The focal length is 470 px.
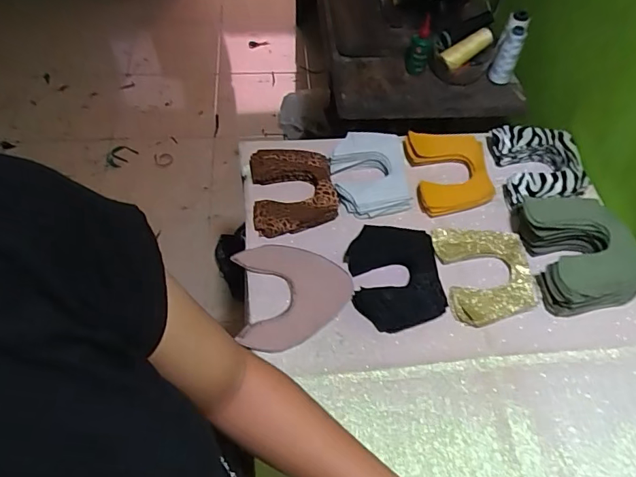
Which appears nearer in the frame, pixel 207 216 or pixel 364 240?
pixel 364 240

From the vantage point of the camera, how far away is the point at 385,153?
81.0 centimetres

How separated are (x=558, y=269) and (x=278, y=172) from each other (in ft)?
1.483

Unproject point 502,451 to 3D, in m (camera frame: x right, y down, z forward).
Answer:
(0.228, 0.263, 0.574)

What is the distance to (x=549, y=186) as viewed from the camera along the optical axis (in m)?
0.767

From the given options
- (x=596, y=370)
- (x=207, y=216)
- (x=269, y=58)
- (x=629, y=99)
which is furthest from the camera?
(x=269, y=58)

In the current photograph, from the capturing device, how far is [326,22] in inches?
46.18

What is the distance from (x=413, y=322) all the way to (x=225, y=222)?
1161mm

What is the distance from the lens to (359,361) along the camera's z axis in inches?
24.75

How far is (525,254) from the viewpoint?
28.64 inches

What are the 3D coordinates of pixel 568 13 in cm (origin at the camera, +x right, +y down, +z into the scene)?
(54.3, -48.7, 100.9)

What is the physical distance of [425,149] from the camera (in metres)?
0.821

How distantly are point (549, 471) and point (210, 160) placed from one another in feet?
5.272

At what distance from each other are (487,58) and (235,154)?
44.18 inches

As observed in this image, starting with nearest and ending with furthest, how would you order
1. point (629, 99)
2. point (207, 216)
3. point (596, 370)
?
point (596, 370) → point (629, 99) → point (207, 216)

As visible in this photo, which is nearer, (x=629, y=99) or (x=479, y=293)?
(x=479, y=293)

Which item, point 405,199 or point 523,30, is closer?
point 405,199

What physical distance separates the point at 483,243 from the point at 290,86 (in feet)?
5.875

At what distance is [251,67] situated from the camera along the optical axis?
2.324m

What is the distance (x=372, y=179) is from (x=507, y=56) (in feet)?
1.418

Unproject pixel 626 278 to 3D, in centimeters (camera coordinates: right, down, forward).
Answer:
(42.7, 5.5, 64.2)

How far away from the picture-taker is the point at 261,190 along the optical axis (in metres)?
0.797

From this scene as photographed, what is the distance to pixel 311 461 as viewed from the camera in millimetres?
374
